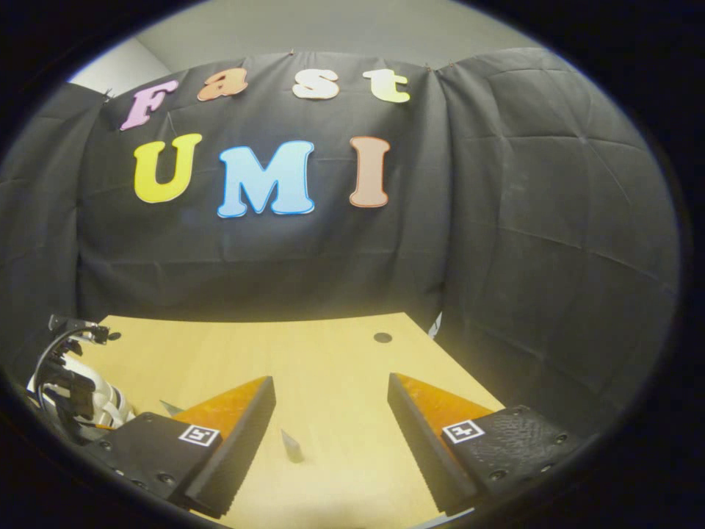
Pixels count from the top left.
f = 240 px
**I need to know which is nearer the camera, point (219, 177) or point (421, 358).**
point (421, 358)

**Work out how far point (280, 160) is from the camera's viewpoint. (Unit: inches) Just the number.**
28

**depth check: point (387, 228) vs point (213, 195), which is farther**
point (387, 228)

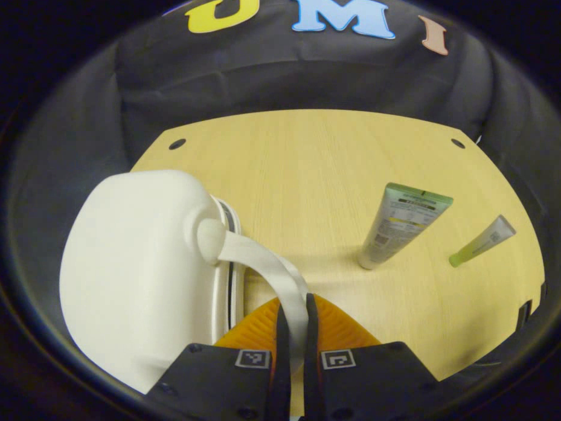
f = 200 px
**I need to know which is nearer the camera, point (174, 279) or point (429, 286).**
point (174, 279)

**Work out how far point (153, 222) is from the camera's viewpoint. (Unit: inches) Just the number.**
6

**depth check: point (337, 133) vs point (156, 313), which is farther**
point (337, 133)

